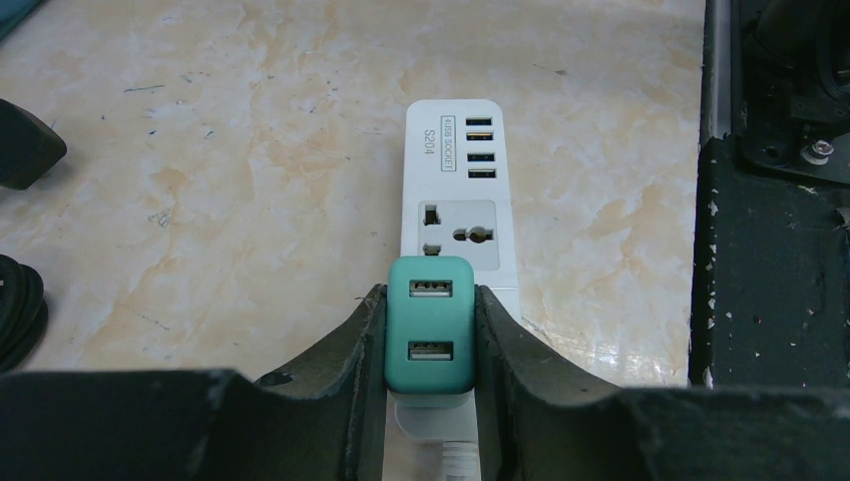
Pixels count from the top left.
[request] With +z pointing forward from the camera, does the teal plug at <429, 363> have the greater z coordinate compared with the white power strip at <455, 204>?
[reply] No.
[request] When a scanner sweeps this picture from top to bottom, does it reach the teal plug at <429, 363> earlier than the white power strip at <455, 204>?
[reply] No.
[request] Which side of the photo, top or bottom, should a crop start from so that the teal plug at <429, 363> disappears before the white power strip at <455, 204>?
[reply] Bottom.
